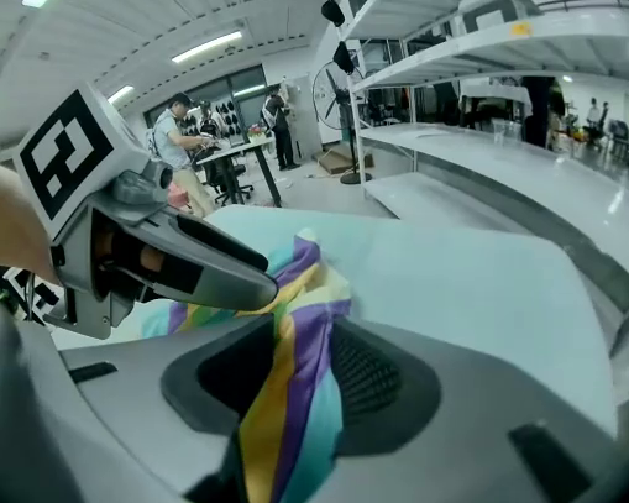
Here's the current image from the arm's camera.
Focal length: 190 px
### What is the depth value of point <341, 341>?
The depth is 10.4 cm.

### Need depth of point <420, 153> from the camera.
Around 153.4 cm.

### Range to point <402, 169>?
That's 190.3 cm.

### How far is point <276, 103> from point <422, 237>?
Somewhere around 372.0 cm.

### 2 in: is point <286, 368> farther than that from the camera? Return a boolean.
true

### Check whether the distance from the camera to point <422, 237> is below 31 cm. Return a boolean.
true

